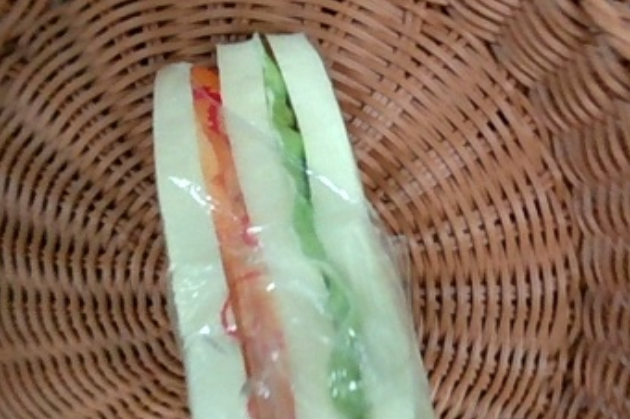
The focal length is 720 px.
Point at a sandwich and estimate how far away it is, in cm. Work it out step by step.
Position in the image: (312, 408)
Opposite edges: (184, 359), (411, 324)
Size in pixels = √((411 − 184)² + (359 − 324)²) = 230 px
Real size ≈ 5.2 cm
Distance = focal length × real size / size in pixels = 720 × 5.2 / 230 = 16.3 cm
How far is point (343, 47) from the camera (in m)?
0.218
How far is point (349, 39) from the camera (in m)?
0.220
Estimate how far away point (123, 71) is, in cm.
22.4
